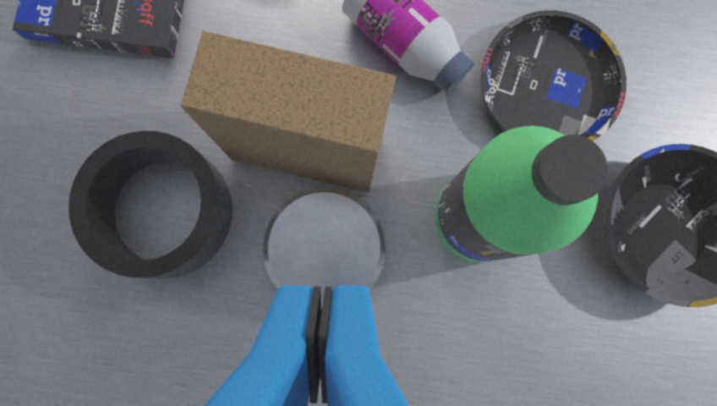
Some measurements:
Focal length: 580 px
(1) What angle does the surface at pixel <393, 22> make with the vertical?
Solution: approximately 61°
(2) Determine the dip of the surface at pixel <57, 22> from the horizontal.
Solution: approximately 0°
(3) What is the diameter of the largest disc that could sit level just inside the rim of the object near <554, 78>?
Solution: approximately 10 centimetres
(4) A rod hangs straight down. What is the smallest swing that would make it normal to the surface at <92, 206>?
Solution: approximately 90°
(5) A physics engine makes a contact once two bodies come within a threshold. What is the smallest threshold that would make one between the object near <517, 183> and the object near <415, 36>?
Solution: approximately 6 centimetres
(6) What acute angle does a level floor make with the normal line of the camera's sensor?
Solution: approximately 82°
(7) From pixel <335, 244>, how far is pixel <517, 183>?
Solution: approximately 16 centimetres
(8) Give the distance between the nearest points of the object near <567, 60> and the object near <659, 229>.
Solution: approximately 3 centimetres
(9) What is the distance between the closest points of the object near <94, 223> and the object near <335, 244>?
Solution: approximately 3 centimetres
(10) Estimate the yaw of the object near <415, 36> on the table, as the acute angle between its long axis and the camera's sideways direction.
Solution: approximately 44°
